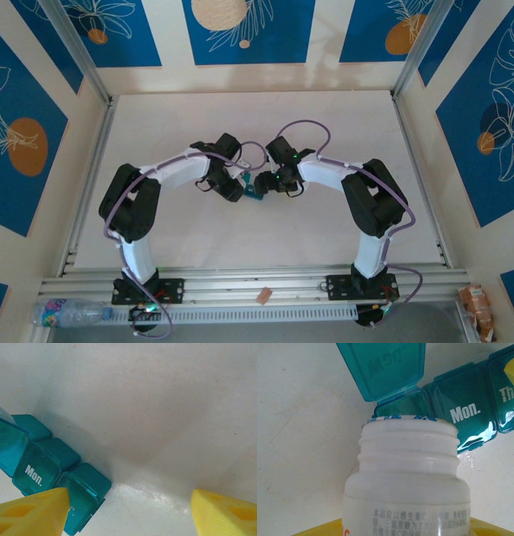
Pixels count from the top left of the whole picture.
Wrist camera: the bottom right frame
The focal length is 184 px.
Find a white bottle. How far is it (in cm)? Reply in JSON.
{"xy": [406, 497], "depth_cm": 5.3}
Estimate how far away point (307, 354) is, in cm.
9.3
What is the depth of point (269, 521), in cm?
11.4
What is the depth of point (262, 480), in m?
0.107
